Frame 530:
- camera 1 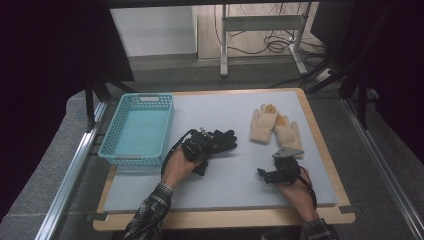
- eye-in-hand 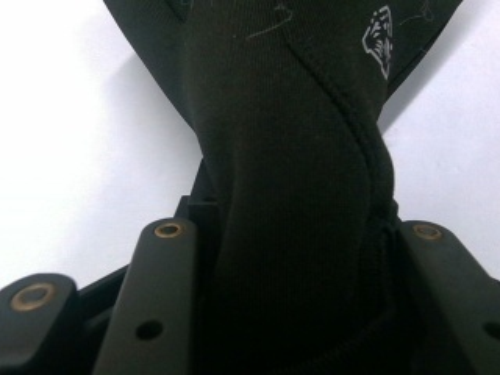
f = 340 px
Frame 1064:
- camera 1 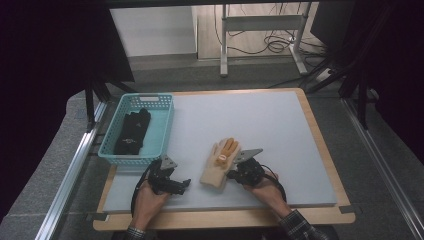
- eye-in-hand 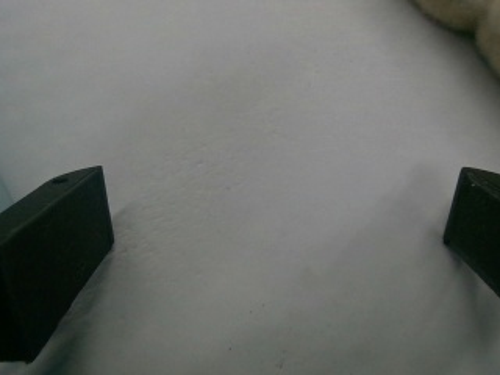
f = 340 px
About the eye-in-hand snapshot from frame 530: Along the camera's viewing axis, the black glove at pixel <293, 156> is 6.9 cm out.
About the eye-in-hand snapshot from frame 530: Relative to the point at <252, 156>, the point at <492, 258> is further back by 4.4 cm.
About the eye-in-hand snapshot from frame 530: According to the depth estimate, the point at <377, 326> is 7.0 cm from the camera.
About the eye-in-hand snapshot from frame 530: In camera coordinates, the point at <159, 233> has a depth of 7.9 cm.
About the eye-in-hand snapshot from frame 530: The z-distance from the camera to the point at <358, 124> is 7.1 cm.
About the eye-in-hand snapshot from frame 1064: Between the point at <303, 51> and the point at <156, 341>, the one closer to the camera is the point at <156, 341>.
